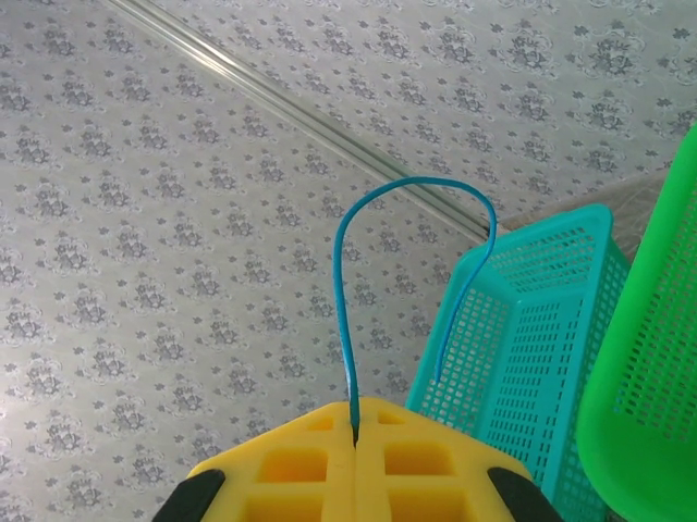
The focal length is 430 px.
Q1. is the camera less than 30 centimetres away from the surface at (161,413)
(yes/no)
A1. No

Q2. For this image, determine the depth of the surface at (185,75). Measure in cm. Just the number.
A2. 74.0

Q3. depth of the surface at (195,460)
Measure in cm. Just the number.
A3. 66.5

Q4. distance camera the surface at (259,374)
Measure in cm. Just the number.
A4. 71.4

Q5. Is the surface at (591,398) further back in the scene than the surface at (575,309)? (yes/no)
A5. No

Q6. How far into the scene is the surface at (277,348), counting from the camera? Measure in cm. Just the number.
A6. 73.0

